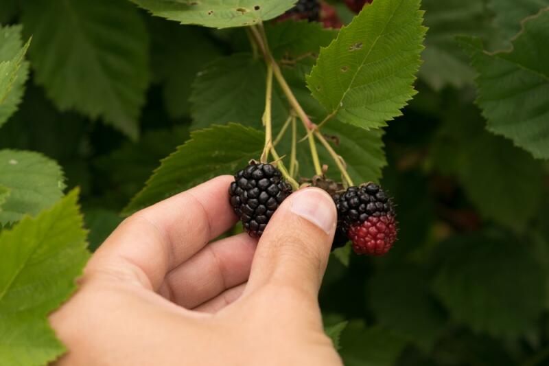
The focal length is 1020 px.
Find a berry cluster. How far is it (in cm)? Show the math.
Pixel: (349, 203)
Opposite edges: (230, 188), (396, 226)
Size in pixels = sqrt((396 - 230)^2 + (226 - 188)^2) = 170 px
Physical size ≈ 5.3 cm
Distance = focal length * physical size / size in pixels = 1020 * 5.3 / 170 = 31.8 cm
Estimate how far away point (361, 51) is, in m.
0.320
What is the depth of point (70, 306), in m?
0.281
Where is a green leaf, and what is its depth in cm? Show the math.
Pixel: (200, 161)
Opposite edges: (123, 212), (261, 132)
Size in pixels = sqrt((261 - 123)^2 + (212 - 132)^2) = 160 px
Physical size ≈ 5.3 cm
Distance = focal length * physical size / size in pixels = 1020 * 5.3 / 160 = 33.8 cm
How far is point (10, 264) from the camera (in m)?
0.278
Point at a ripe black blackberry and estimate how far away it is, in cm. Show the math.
Pixel: (257, 196)
Opposite edges: (248, 233), (266, 164)
Size in pixels = sqrt((266 - 248)^2 + (233 - 164)^2) = 71 px
Physical size ≈ 2.2 cm
Distance = focal length * physical size / size in pixels = 1020 * 2.2 / 71 = 31.6 cm
